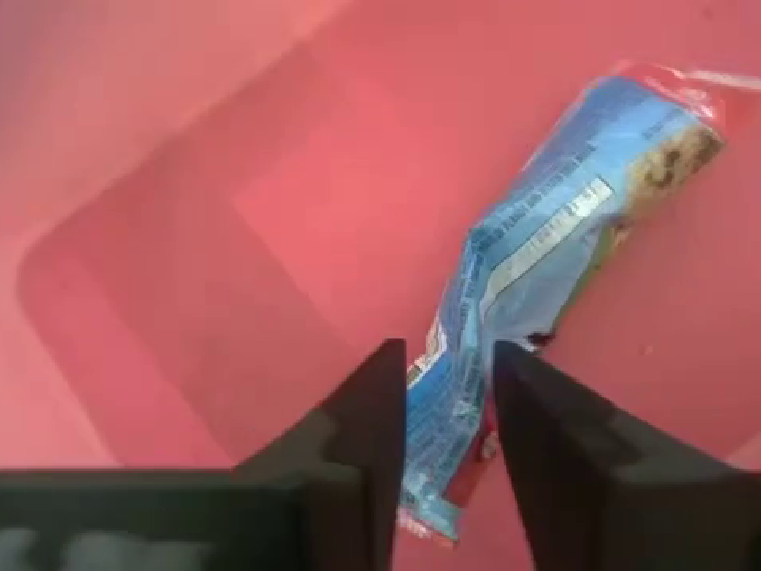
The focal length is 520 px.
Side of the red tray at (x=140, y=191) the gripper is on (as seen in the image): right
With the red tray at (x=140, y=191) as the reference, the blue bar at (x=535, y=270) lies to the right in the picture.
